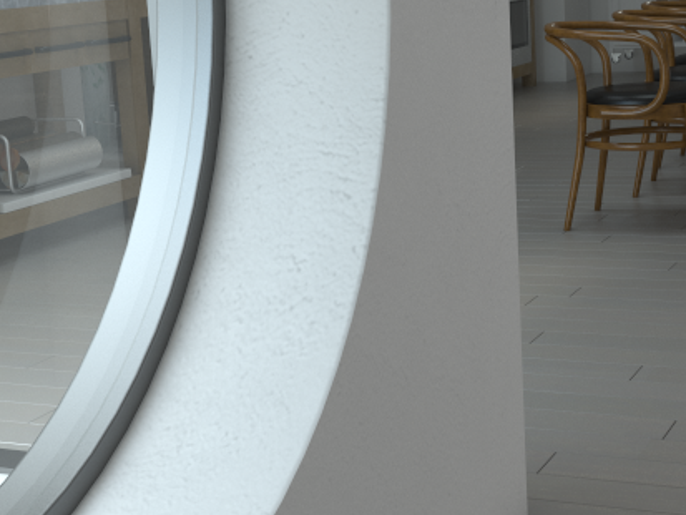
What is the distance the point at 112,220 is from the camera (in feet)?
117

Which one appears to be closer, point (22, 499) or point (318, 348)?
point (318, 348)

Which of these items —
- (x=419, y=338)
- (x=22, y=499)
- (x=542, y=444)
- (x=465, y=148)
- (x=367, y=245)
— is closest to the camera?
(x=367, y=245)

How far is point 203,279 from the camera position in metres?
2.06

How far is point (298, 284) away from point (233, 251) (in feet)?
0.39

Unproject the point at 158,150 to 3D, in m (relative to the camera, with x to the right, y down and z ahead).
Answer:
(-2.22, -1.29, 17.71)

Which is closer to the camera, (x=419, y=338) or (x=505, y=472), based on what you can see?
(x=419, y=338)

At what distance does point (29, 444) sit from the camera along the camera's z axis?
111 feet

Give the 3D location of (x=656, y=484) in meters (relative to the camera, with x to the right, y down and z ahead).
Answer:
(0.59, 0.43, 2.79)

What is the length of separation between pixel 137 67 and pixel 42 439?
18.9m

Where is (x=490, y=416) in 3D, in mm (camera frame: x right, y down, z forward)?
(248, 265, 2467)

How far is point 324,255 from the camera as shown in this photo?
2008mm

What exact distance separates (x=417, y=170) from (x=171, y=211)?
1570cm

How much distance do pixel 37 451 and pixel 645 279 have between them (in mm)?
14033

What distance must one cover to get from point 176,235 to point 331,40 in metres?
0.35

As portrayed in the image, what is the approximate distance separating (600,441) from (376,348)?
3.81ft

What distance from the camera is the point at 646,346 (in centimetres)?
373

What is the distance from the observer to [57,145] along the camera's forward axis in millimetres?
35547

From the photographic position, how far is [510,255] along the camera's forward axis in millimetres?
2537

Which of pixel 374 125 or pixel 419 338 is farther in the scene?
pixel 419 338

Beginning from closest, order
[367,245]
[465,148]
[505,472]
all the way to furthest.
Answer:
[367,245] → [465,148] → [505,472]

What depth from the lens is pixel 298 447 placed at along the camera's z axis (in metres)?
1.84

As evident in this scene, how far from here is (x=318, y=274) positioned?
78.7 inches
